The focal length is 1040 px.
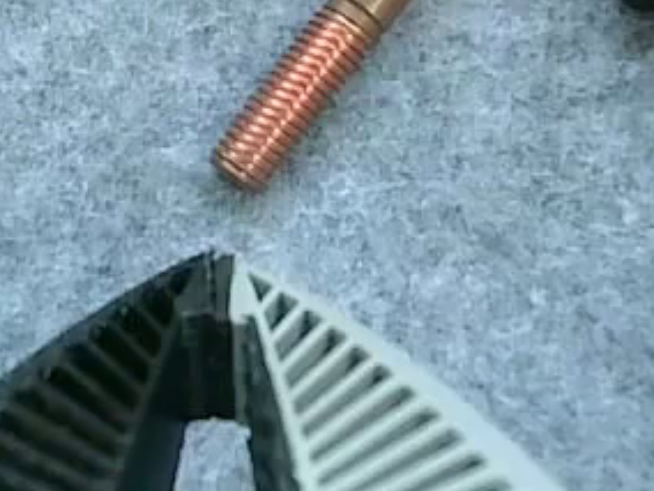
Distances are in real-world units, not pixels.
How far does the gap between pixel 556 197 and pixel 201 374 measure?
5.8 cm

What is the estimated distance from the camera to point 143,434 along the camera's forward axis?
4.00 inches

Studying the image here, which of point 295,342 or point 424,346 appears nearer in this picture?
point 295,342

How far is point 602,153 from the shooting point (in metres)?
0.147

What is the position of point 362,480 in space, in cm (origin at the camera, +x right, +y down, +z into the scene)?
(0.3, 2.0, 9.1)

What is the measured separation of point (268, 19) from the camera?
0.147 meters

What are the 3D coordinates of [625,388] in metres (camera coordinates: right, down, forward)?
(0.040, 0.019, 0.144)

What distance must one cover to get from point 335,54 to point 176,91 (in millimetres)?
24

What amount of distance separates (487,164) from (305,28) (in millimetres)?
32

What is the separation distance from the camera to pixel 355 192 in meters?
0.145

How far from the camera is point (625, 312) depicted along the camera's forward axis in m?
0.145

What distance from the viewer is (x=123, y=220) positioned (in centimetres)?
14.4

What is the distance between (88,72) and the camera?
14.5cm

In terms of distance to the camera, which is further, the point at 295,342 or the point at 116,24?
the point at 116,24

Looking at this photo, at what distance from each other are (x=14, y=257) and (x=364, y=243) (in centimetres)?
4.8

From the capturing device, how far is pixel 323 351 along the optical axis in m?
0.110

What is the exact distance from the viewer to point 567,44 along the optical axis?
0.486ft

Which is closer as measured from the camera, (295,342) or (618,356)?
(295,342)

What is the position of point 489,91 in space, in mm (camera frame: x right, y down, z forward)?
(23, -22, 147)

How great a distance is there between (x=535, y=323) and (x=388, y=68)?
4.1 cm
